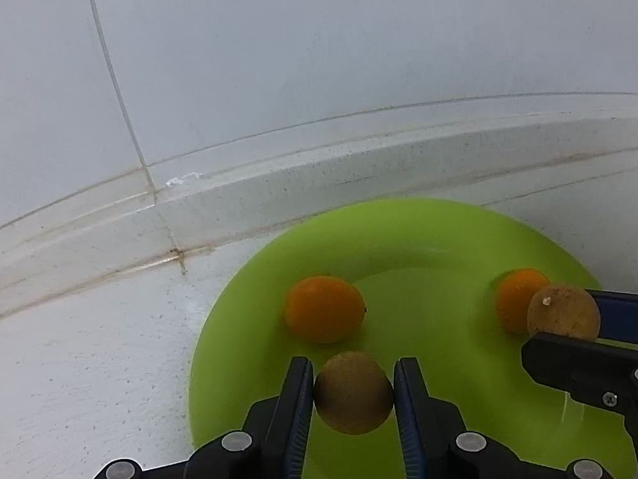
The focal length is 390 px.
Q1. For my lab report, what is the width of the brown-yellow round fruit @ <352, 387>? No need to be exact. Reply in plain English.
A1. Best guess: 23 mm.

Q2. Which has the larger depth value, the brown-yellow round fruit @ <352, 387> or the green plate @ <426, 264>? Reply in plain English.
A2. The green plate.

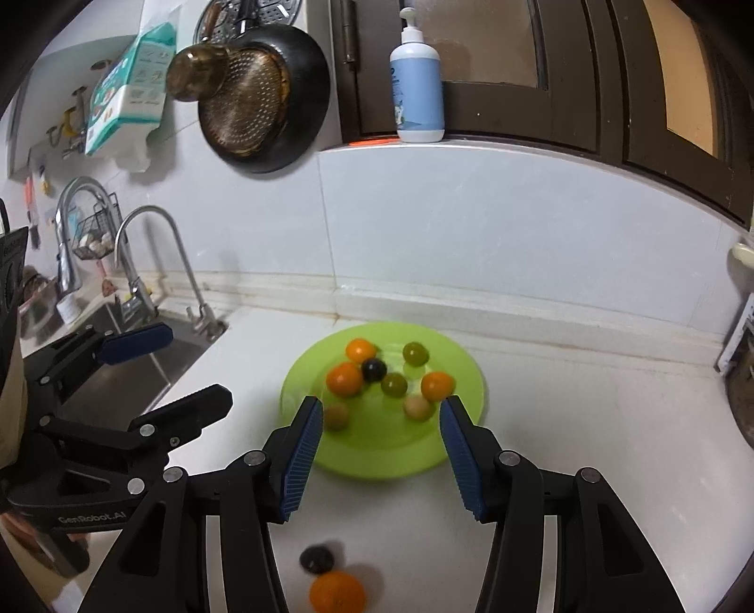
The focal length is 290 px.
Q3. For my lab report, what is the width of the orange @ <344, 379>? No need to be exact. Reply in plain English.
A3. Best guess: 38 mm.

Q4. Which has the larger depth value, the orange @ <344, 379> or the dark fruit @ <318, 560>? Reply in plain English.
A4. The orange.

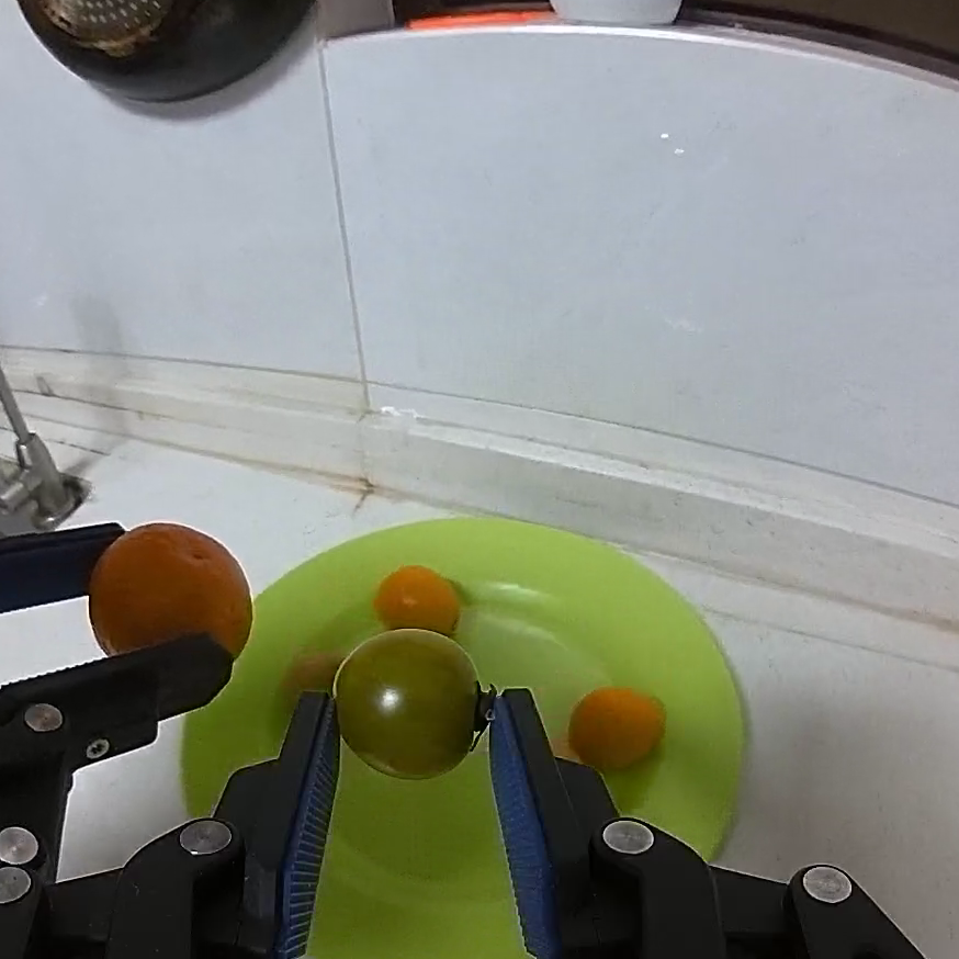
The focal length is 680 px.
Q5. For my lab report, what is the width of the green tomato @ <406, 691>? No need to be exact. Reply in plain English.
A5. Best guess: 25 mm.

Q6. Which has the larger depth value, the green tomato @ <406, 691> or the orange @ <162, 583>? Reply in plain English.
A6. The orange.

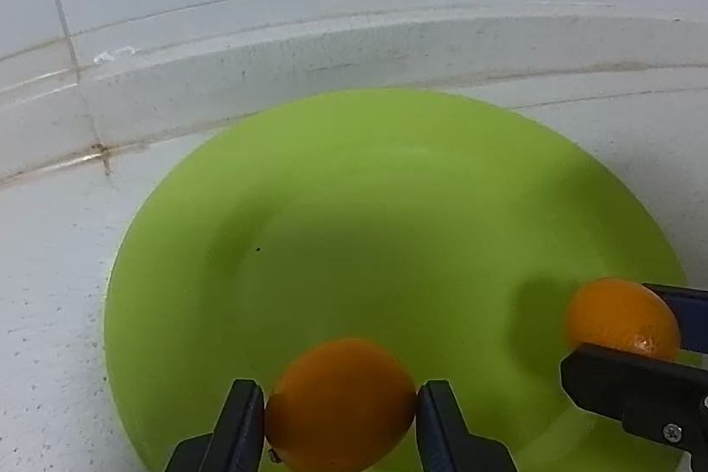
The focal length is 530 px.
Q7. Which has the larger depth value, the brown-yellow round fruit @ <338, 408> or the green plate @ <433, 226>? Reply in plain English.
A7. The green plate.

